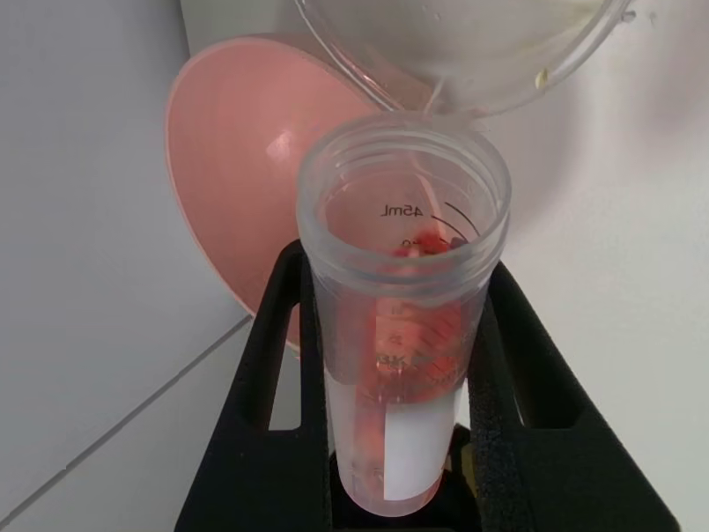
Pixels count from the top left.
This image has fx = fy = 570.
Q: quick q: pixel (259,81) farther from cam than pixel (652,451)?
A: No.
Q: Who's closer to the camera, pixel (114,122) or pixel (610,220)?
A: pixel (610,220)
Q: If I'm looking through this camera, how far away is pixel (268,252)?
A: The depth is 29.9 cm.
